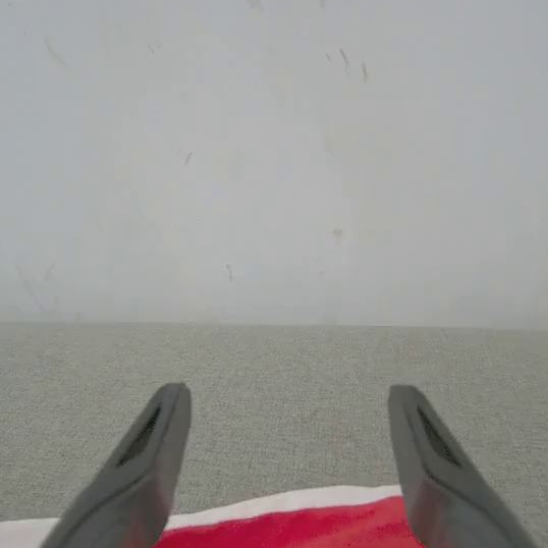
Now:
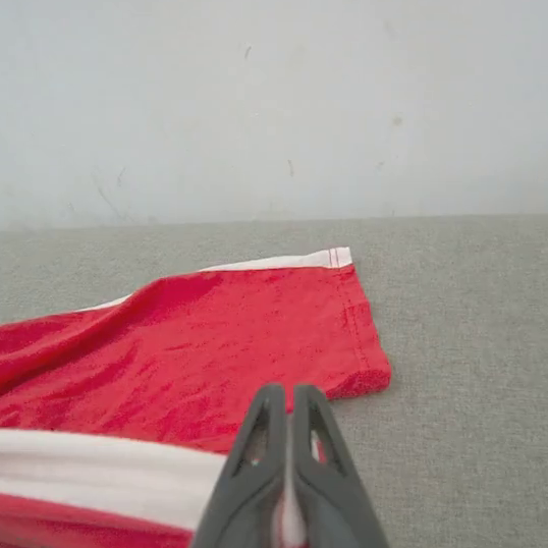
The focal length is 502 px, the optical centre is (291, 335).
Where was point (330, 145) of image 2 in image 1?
[271, 251]
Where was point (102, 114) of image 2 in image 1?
[35, 207]
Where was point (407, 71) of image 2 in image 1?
[348, 185]
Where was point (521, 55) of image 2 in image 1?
[457, 175]
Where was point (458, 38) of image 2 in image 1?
[397, 156]
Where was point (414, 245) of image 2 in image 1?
[350, 354]
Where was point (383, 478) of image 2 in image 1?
out of view
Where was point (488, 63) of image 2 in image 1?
[426, 181]
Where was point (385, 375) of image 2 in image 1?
hidden
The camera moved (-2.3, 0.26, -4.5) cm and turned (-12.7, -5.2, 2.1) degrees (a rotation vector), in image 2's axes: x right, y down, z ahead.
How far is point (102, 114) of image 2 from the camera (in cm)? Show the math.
Same point in image 1: (35, 207)
Lens distortion: small
Without the rotation = (35, 207) rotated by (12.7, 5.2, -2.1) degrees = (65, 97)
Shift in x = 65 - 102 = -37 px
Pixels from centre = 65 - 291 = -226 px
Depth = (focal length * move right - pixels from centre * move ahead) / shift = (502 * (-2.3) - (-226) * (-4.5)) / (-37) = (-1154.6 - 1017) / (-37) = -2171.6 / (-37) = 58.7 cm
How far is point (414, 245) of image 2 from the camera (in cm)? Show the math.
Same point in image 1: (350, 354)
Lens distortion: small
Without the rotation = (350, 354) rotated by (12.7, 5.2, -2.1) degrees = (397, 238)
Shift in x = 397 - 414 = -17 px
Pixels from centre = 397 - 291 = 106 px
Depth = (focal length * move right - pixels from centre * move ahead) / shift = (502 * (-2.3) - 106 * (-4.5)) / (-17) = (-1154.6 - (-477)) / (-17) = -677.6 / (-17) = 39.9 cm
